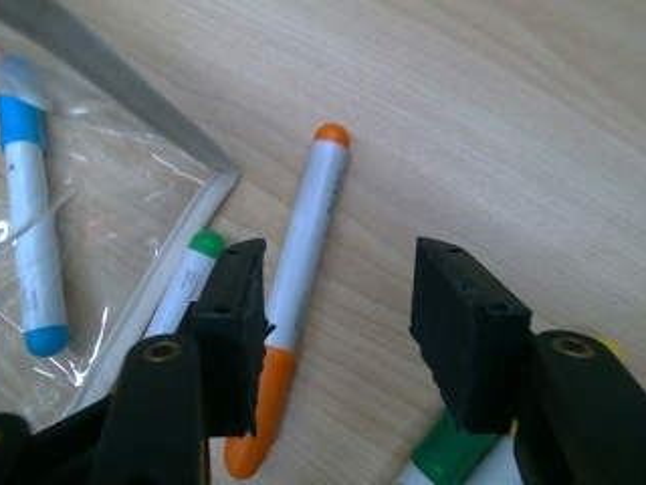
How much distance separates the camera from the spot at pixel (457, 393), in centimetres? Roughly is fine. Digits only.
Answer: 8
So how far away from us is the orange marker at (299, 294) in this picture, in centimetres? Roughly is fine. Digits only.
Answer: 17
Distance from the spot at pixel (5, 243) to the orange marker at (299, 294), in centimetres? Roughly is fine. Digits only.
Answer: 13
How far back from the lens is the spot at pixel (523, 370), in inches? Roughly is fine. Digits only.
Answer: 3
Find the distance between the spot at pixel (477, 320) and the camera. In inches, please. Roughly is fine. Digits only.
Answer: 3
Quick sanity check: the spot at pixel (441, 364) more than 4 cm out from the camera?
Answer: yes
